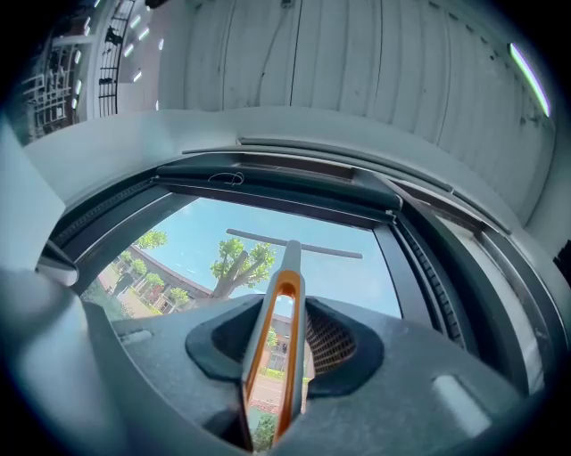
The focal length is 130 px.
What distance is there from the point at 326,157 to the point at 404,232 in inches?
12.90

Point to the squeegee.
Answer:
(284,267)

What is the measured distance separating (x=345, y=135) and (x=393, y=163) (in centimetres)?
40.3

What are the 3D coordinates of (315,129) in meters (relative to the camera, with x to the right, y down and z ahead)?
(0.215, -0.738, 0.857)

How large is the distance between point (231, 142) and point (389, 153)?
1.169m

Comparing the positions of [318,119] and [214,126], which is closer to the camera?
[214,126]

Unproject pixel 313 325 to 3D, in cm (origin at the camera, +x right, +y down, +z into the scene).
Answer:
(1.9, 6.6, 8.0)

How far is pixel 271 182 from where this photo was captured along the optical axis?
313 mm

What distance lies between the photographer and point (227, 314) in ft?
0.202

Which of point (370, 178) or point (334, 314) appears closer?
point (334, 314)

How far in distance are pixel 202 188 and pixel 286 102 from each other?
4.001ft

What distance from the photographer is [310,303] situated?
84 mm

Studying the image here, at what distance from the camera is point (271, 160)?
96.6cm

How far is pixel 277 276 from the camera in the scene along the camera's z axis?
10.3cm

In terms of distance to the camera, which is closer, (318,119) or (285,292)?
(285,292)

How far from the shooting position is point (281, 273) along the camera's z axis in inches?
4.12

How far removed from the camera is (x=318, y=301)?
83 millimetres

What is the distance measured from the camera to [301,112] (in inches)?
33.46
